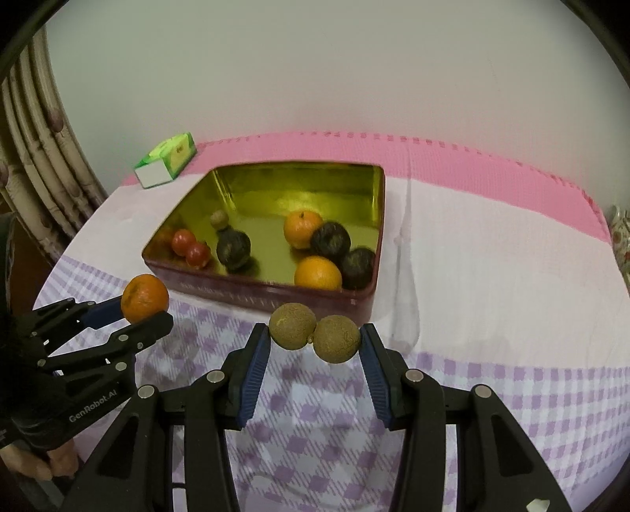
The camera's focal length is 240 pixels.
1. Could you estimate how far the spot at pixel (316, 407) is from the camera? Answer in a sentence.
The z-distance from the camera to the spot at pixel (316, 407) is 15.6 cm.
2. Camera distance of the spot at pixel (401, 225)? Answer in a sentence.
In camera coordinates, the spot at pixel (401, 225) has a depth of 25.5 cm.
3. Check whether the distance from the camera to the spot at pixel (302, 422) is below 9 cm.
no
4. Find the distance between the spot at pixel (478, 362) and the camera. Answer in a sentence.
The spot at pixel (478, 362) sits 15.4 cm from the camera.
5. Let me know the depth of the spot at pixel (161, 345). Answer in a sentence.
The depth of the spot at pixel (161, 345) is 19.7 cm.
